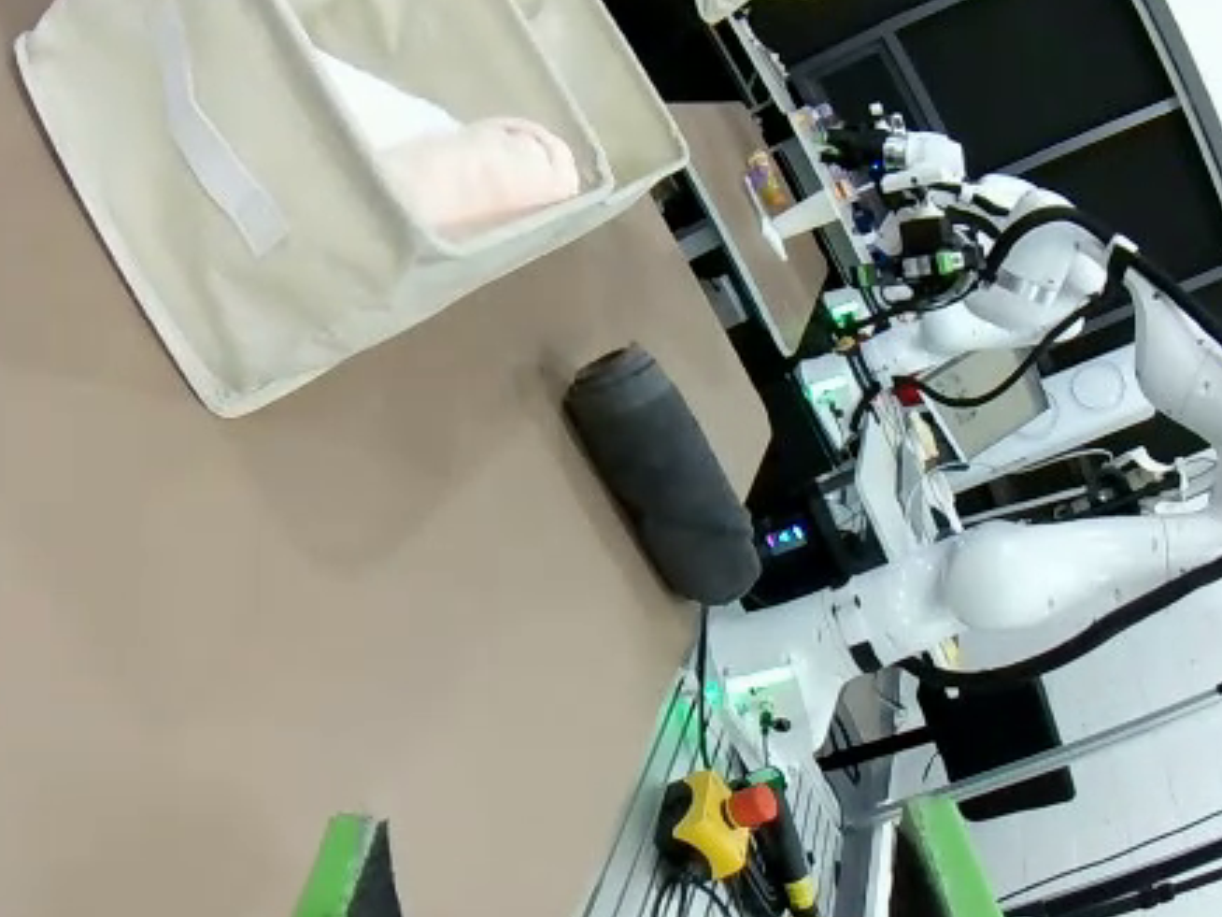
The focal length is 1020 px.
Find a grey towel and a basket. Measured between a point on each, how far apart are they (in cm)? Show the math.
Grey towel: pixel (671, 472), depth ≈ 72.8 cm
Basket: pixel (309, 124), depth ≈ 34.9 cm
Difference across the image ≈ 18.1 cm
Depth difference = 72.8 − 34.9 = 37.9 cm
Straight-line distance = √(difference across the image² + depth difference²) = √(18.1² + 37.9²) = 42.0 cm
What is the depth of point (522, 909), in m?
0.479
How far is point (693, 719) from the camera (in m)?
1.079
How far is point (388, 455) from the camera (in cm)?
52.7
